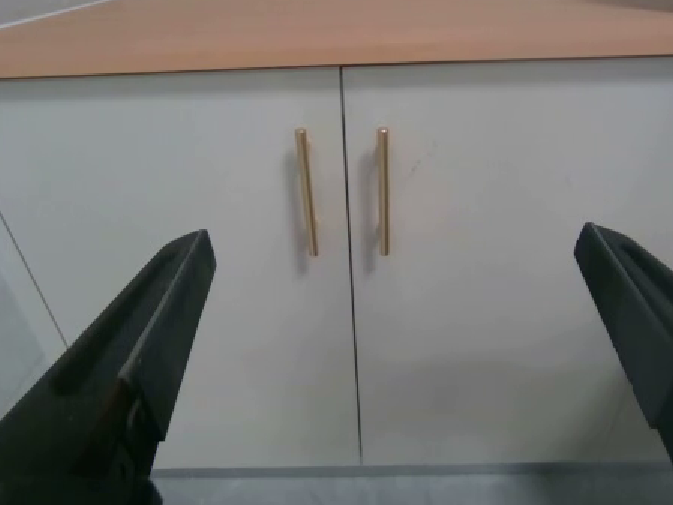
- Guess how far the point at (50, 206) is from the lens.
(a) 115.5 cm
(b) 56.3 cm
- b
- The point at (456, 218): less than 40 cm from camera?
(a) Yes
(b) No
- b
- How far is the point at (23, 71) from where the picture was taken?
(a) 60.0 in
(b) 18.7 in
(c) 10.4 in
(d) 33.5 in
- b
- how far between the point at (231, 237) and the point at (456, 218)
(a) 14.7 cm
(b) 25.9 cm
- b
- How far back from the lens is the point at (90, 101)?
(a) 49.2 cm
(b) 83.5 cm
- a
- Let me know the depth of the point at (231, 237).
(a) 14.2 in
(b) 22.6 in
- b
